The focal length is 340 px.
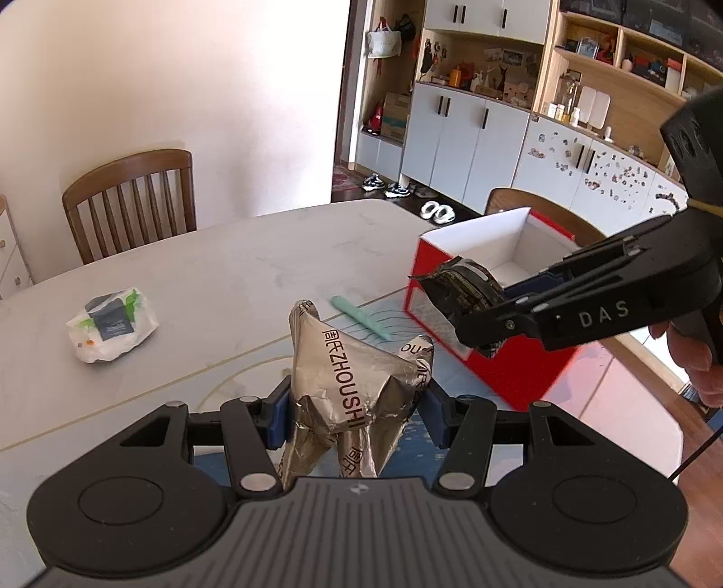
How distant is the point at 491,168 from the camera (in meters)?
1.934

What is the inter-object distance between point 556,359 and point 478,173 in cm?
207.4

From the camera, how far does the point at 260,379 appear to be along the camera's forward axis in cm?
31.3

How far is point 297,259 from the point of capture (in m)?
0.494

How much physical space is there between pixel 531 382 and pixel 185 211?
1086mm

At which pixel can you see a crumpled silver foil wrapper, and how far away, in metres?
(357, 385), 0.114 metres

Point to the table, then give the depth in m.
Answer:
(253, 253), 0.493 m

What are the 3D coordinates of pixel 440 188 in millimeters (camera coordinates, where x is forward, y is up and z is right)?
(2346, 804, 618)

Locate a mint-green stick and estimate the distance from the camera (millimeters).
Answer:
(362,317), 401 millimeters

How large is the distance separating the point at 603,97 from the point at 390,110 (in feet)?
5.487

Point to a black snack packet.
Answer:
[466, 283]

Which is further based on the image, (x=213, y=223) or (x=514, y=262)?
(x=213, y=223)

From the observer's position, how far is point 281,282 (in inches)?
17.55

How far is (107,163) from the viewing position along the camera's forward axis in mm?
782

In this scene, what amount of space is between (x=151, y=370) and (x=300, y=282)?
0.228m

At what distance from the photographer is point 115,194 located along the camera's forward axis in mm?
814

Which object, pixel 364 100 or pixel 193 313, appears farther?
pixel 364 100

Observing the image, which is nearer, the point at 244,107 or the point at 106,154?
the point at 106,154

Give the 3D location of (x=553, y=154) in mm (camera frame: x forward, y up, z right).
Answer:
(1564, 817, 1123)

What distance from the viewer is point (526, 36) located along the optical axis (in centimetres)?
134.2

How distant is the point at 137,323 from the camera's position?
1.071 ft

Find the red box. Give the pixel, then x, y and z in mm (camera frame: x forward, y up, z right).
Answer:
[511,362], at (307, -65, 154)
